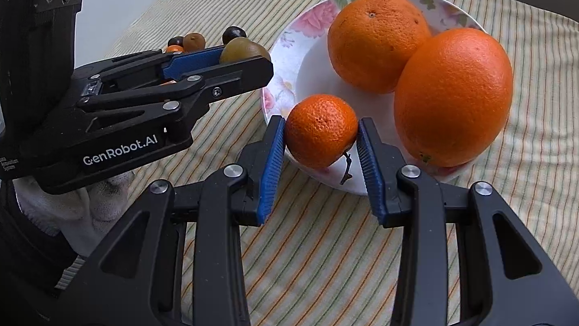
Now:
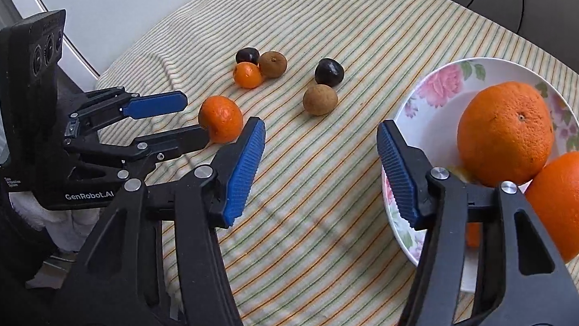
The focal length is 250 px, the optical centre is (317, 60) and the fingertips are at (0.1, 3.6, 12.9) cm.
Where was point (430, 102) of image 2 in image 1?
[308, 34]
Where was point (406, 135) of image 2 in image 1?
[282, 62]
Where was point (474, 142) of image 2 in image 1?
[333, 49]
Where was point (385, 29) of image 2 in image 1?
out of view
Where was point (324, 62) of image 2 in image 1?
[229, 29]
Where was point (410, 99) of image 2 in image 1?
[285, 33]
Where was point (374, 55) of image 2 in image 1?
[273, 17]
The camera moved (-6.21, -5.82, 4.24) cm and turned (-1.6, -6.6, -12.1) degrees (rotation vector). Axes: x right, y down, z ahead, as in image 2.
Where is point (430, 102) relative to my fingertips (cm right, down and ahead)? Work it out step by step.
Match in image 1: (308, 34)
Lens distortion: too large to triangulate
Estimated depth ~ 17.0 cm
Right of the camera ~ 8.4 cm
Down from the camera ~ 3.1 cm
Offset = (right, down, depth) - fingertips = (8.4, 3.1, 17.0) - (0.1, 3.6, 12.9) = (8.3, -0.5, 4.1) cm
Would closing now pinch that exact spot? no
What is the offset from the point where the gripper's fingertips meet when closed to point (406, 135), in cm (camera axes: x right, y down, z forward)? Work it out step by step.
Match in image 1: (282, 62)
Lens distortion: small
Without the rotation = (282, 62) rotated by (1.6, 6.6, 12.1) degrees = (312, 51)
Shift in x = 312 - 406 = -94 px
Pixels from centre = 312 - 317 = -5 px
Depth = (focal length * move right - pixels from centre * move ahead) / shift = (250 * (-6.21) - (-5) * 4.24) / (-94) = (-1552.5 - (-21.2)) / (-94) = -1531.3 / (-94) = 16.3 cm
Right of the camera ~ 6.3 cm
Down from the camera ~ 5.3 cm
Offset = (right, down, depth) - fingertips = (6.3, 5.3, 16.3) - (0.1, 3.6, 12.9) = (6.2, 1.7, 3.4) cm
Would closing now pinch that exact spot? no
